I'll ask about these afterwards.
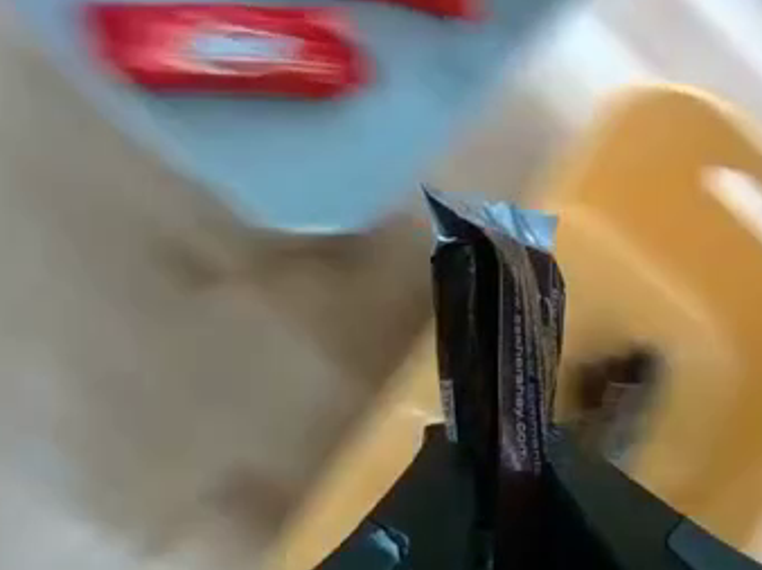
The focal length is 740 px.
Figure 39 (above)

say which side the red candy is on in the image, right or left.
left

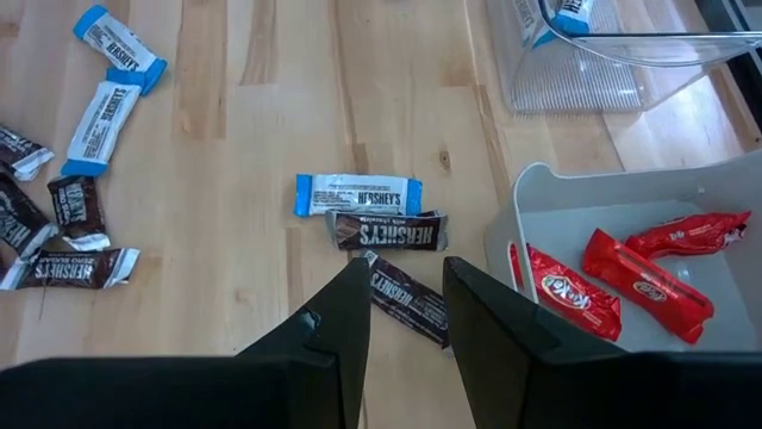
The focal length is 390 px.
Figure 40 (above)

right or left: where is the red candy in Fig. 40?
right

